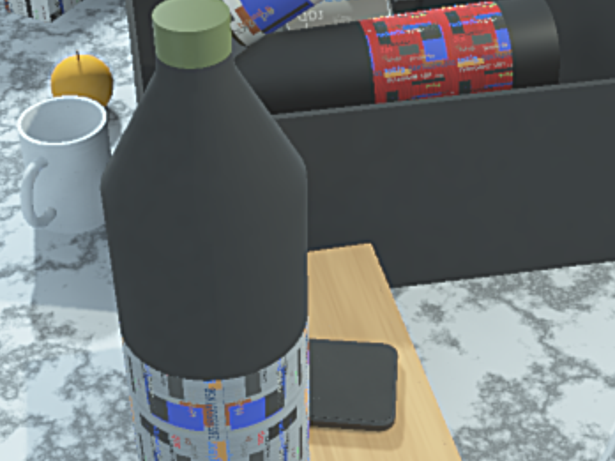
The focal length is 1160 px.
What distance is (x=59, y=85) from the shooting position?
1080 mm

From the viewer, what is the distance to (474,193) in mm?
870

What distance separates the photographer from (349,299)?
77.6 centimetres

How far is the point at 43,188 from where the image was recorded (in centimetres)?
94.6

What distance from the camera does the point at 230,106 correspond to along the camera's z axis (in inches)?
17.78
